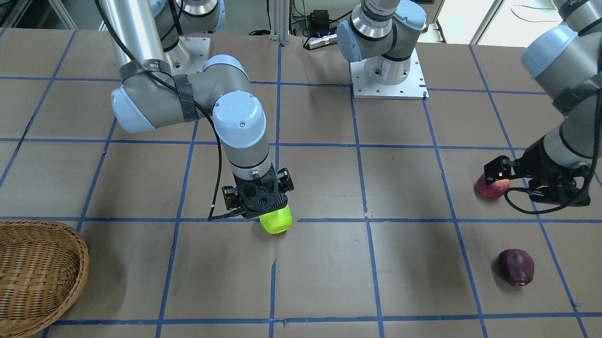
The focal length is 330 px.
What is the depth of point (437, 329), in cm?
73.9
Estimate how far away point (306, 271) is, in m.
0.795
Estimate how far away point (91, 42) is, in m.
1.149
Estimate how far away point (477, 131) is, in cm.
103.1
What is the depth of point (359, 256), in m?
0.815
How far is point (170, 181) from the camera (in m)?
0.897
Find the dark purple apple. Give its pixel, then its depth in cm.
(516, 266), 75.7 cm
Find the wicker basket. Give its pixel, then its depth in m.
(44, 265), 0.750 m
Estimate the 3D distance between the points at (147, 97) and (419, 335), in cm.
73.4
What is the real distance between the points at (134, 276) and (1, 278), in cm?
27.9
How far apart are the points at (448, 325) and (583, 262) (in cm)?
41.1
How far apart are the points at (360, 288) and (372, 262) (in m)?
0.070
